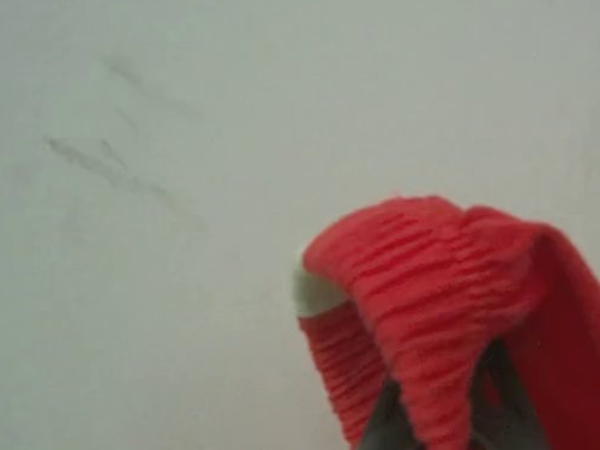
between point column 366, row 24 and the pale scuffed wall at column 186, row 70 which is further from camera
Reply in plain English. The farther one is point column 366, row 24.
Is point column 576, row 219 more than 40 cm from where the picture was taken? No.
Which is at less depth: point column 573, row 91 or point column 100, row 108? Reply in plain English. Point column 100, row 108 is closest.
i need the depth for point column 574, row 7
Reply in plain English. Looks like 23.5 cm.
